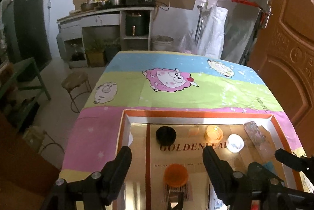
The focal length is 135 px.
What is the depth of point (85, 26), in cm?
111.9
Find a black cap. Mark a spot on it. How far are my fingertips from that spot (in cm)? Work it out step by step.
Where the fingertips would meet: at (168, 148), depth ≈ 13.1 cm
Black cap: at (166, 134), depth ≈ 19.6 cm
Forward = object depth - fingertip depth = 19.6 - 13.1 = 6.5 cm
Right of the fingertips ≈ -0.2 cm
Down from the fingertips ≈ -0.3 cm
Total distance = sqrt(forward^2 + right^2 + down^2) = sqrt(6.5^2 + (-0.2)^2 + (-0.3)^2) = 6.5 cm
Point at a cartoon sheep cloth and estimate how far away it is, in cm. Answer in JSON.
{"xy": [169, 80], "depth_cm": 31.6}
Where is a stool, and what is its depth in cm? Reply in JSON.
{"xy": [76, 84], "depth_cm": 85.2}
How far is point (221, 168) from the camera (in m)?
0.082
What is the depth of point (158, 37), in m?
1.591
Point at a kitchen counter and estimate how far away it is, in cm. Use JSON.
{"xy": [108, 14], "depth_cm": 101.2}
